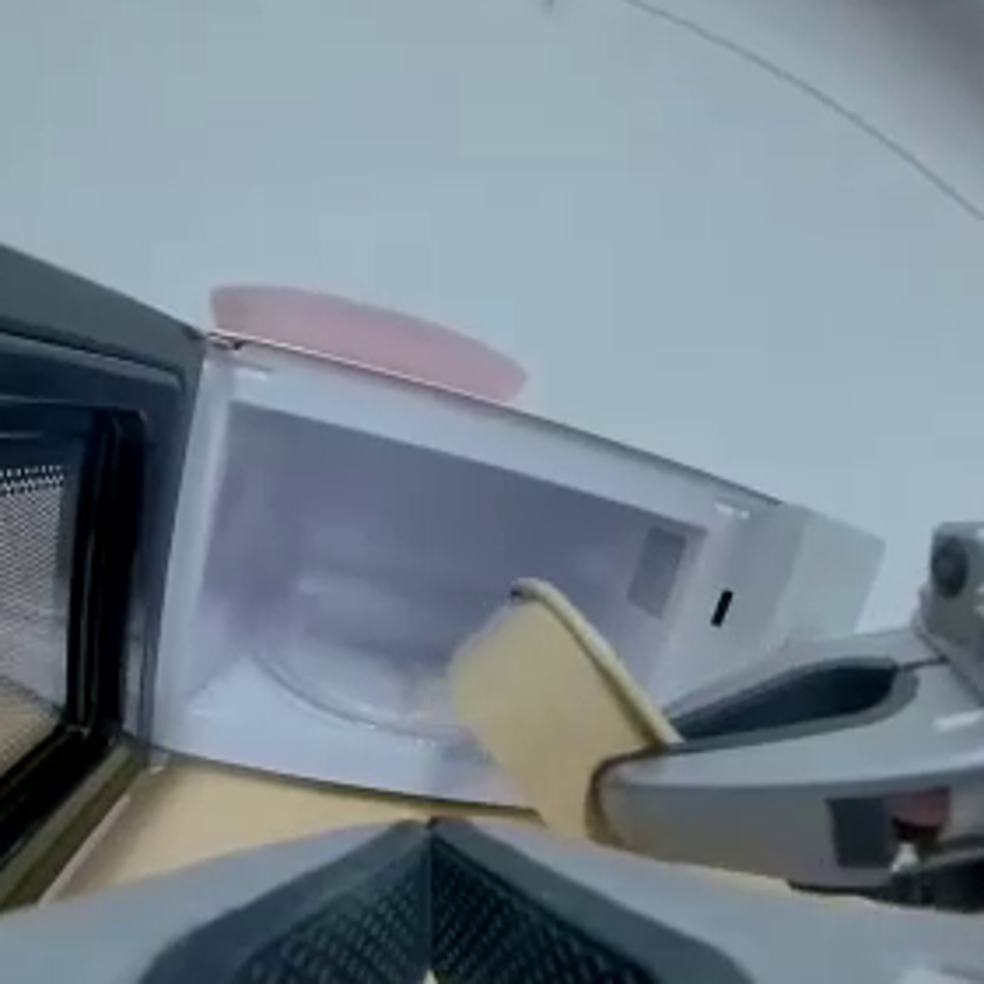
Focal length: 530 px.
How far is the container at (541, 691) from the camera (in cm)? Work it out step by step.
Actual size: about 4.8 cm
Opposite edges: (494, 765), (615, 659)
Size in pixels = sqrt((615 - 494)^2 + (765 - 659)^2) = 161 px
Depth = focal length * actual size / size in pixels = 530 * 4.8 / 161 = 15.8 cm
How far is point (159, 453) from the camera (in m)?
0.212
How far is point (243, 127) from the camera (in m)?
0.431
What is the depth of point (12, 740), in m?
0.164
